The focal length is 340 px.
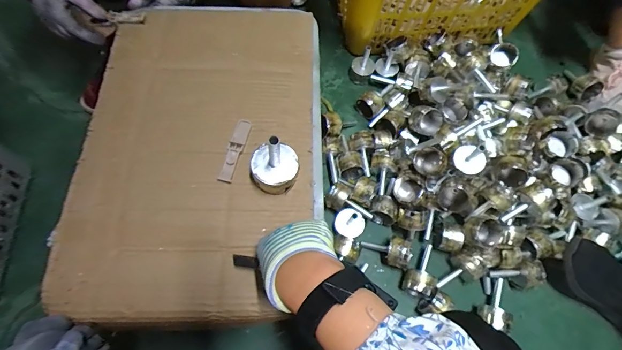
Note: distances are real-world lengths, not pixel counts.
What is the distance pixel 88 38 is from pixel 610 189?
46.47 inches

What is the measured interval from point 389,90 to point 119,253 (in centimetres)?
68.2

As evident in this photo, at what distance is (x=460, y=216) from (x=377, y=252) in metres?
0.199

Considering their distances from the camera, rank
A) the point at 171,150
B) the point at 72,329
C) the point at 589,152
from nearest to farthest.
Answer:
1. the point at 72,329
2. the point at 171,150
3. the point at 589,152

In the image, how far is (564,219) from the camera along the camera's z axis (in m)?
0.735

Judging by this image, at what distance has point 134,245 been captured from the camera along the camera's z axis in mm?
438

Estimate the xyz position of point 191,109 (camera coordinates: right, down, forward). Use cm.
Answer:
(-19.3, -10.6, 54.5)

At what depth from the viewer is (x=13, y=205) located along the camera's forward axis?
28.83 inches

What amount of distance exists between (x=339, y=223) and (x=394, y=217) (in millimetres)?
120

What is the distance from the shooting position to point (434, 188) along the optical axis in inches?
29.71

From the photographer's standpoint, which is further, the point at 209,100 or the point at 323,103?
the point at 323,103

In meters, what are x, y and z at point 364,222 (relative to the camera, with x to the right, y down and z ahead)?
(0.117, 0.104, 0.731)

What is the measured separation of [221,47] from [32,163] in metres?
0.567

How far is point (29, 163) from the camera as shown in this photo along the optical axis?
79.0 centimetres

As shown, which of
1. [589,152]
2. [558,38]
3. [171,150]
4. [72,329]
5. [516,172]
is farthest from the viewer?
[558,38]

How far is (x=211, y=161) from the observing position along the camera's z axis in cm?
48.8

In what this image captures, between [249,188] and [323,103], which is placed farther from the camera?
[323,103]

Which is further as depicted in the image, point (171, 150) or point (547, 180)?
point (547, 180)

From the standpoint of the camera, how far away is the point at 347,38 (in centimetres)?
91.8

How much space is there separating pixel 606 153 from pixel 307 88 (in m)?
0.768

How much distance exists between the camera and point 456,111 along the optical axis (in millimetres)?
786

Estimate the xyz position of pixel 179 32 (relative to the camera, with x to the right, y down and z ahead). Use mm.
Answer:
(-240, -259, 613)

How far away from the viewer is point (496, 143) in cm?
71.5
